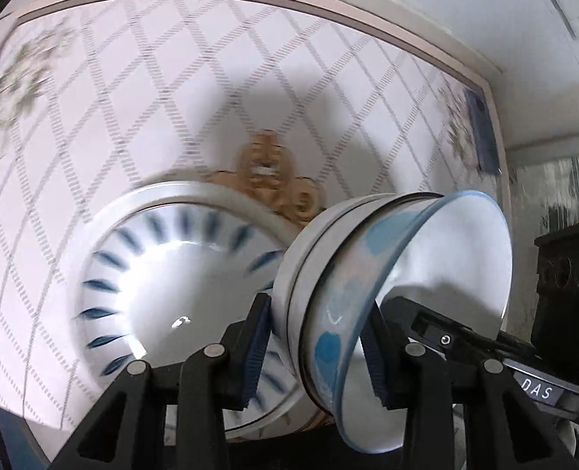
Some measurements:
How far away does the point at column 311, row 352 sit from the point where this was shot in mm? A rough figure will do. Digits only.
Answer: 84
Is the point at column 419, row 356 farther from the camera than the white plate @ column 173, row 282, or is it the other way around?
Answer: white plate @ column 173, row 282
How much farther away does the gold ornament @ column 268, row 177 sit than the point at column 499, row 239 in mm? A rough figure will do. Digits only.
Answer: 132
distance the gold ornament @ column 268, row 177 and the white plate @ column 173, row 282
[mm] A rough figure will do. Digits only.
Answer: 124
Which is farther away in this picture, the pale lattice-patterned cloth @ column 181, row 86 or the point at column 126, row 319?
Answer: pale lattice-patterned cloth @ column 181, row 86
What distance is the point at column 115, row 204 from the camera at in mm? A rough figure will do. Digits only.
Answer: 155
